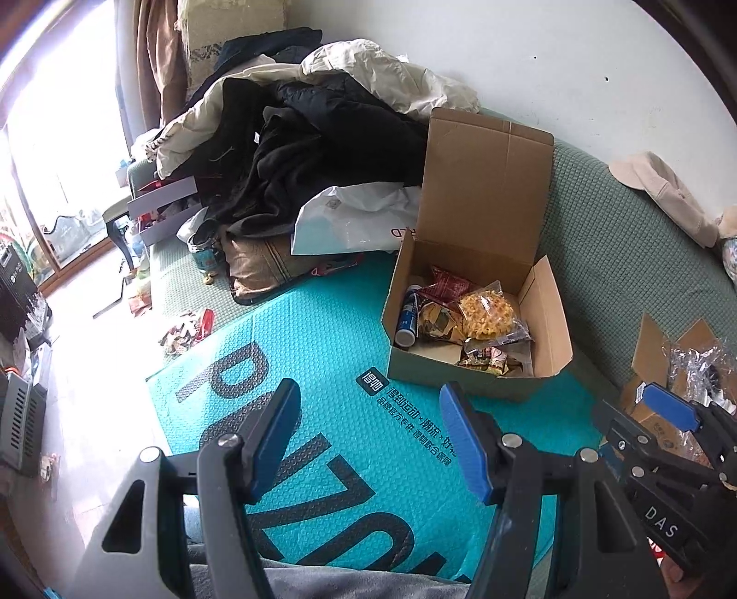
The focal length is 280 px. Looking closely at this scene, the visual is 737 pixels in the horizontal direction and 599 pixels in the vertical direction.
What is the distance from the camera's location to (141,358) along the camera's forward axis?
85.4cm

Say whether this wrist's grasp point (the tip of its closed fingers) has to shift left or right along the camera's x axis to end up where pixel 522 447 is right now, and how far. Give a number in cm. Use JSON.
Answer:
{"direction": "right", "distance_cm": 4.7}

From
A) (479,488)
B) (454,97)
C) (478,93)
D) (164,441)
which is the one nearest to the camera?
(479,488)

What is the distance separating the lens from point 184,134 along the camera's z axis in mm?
523

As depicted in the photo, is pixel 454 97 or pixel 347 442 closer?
pixel 347 442

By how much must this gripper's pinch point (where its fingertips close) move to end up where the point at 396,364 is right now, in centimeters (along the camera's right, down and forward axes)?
(3.9, 3.7, 24.9)

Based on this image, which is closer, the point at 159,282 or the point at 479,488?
the point at 479,488

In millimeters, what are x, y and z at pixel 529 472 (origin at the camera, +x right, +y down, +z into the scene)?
(44, 44, 59)

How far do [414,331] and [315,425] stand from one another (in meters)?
0.19

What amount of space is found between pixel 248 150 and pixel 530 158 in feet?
2.01

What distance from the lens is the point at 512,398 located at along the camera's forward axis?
0.38 meters

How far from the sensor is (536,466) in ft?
0.20

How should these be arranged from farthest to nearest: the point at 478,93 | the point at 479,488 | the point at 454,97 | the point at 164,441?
the point at 478,93, the point at 454,97, the point at 164,441, the point at 479,488

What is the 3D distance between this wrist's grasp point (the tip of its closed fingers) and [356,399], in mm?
276

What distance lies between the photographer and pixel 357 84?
442 millimetres

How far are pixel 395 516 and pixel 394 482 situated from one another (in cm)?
4.7

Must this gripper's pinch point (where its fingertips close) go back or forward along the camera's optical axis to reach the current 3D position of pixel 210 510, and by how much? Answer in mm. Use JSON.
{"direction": "back", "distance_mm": 83}

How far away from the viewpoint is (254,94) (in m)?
0.49

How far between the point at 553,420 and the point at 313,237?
1.653 feet

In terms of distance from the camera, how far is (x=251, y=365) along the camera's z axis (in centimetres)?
42.1

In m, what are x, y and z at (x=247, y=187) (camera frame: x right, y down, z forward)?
(-0.253, -0.259, 0.513)

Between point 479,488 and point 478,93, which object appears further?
point 478,93

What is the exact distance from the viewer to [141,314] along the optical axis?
99.5cm

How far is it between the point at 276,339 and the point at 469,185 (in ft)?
1.37

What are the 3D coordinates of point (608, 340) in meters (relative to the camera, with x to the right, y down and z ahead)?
(0.477, 0.056, 0.409)

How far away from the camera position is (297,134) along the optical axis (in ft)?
1.50

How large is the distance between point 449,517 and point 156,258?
879 millimetres
